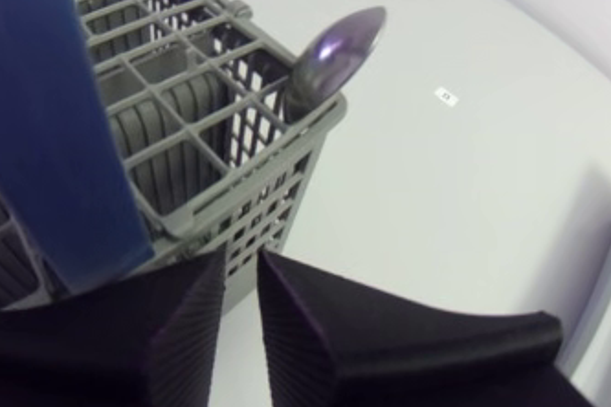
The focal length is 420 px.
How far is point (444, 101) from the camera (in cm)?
29.4
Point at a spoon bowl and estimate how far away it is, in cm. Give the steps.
Location: (340, 52)
Opposite edges: (314, 39), (351, 75)
Size in the image = √((351 − 314)² + (75 − 39)²) = 52 px
True size ≈ 1.7 cm
Depth = focal length × true size ÷ size in the image = 420 × 1.7 ÷ 52 = 13.7 cm
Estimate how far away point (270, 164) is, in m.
0.124
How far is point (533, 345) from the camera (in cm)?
3.7
